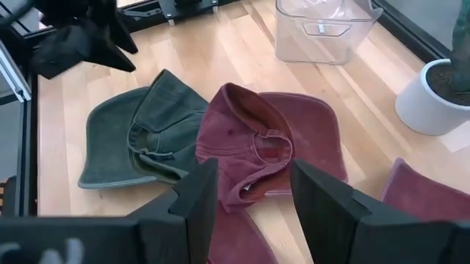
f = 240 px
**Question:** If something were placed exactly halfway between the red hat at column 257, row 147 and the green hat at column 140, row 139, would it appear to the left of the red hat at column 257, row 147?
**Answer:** yes

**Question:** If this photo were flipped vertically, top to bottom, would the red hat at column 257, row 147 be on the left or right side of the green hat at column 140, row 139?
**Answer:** right

